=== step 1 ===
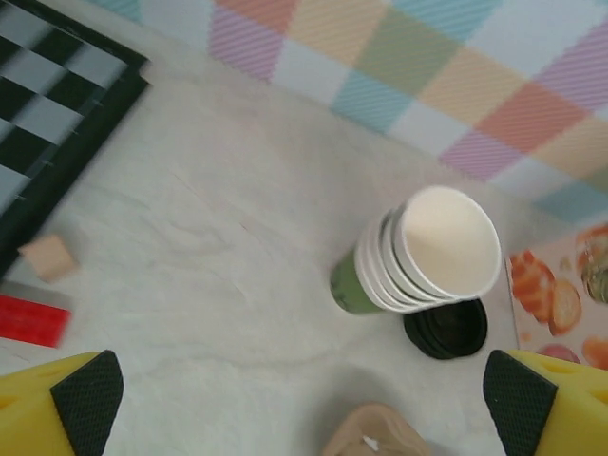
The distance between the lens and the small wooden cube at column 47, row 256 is 317 millimeters.
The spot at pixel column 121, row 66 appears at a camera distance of 393 millimeters.
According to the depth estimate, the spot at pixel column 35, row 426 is 65 millimeters from the camera.
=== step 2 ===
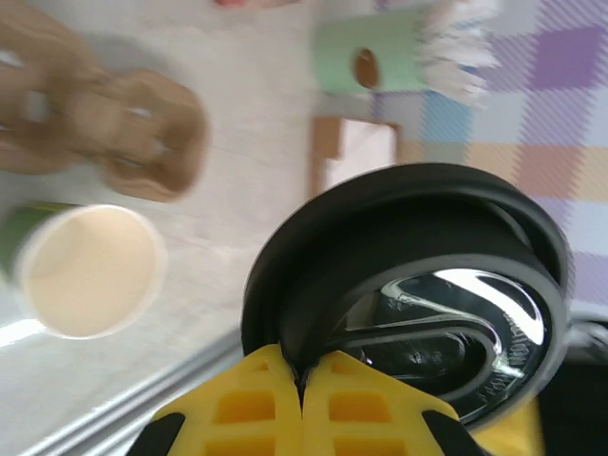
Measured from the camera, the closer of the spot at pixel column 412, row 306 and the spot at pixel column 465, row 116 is the spot at pixel column 412, row 306.
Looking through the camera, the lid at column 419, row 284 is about 83 millimeters away.
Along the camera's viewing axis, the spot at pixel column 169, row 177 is 360 millimeters out.
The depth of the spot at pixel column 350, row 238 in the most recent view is 80 millimeters.
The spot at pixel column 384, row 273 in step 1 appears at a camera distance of 305 millimeters.
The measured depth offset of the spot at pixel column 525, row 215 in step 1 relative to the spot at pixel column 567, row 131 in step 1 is 120 millimeters.
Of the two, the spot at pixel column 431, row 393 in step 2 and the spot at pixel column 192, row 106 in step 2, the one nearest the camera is the spot at pixel column 431, row 393 in step 2.
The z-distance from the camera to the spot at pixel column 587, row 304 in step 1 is 405 millimeters.
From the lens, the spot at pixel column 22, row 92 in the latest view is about 274 millimeters away.
